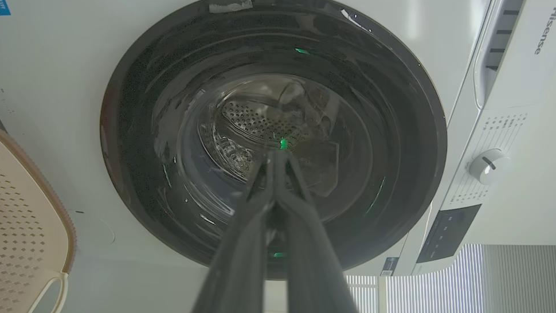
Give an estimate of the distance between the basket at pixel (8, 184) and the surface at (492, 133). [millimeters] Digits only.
744

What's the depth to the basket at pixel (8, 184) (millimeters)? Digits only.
415

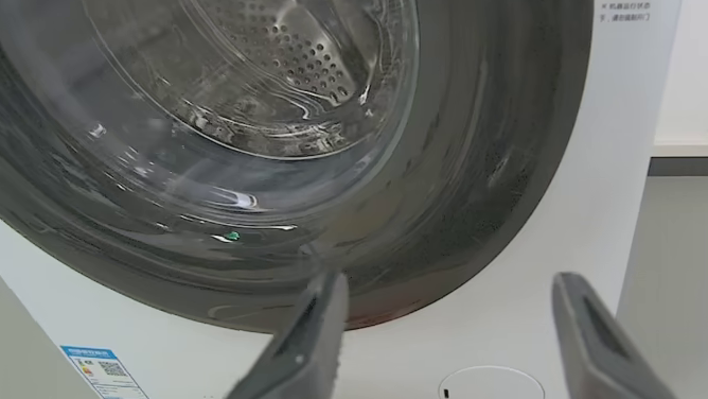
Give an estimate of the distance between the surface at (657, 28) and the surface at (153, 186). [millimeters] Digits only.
398

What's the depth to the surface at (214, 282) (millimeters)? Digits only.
476

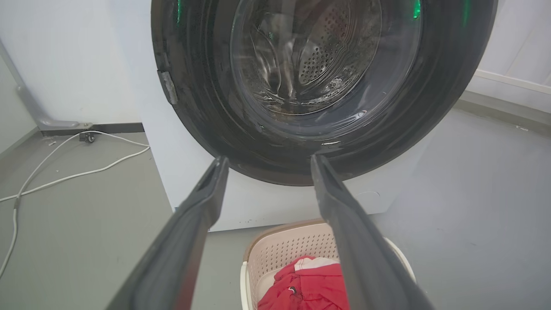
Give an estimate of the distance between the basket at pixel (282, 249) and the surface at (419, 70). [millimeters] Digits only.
465

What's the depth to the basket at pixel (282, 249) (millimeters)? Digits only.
503

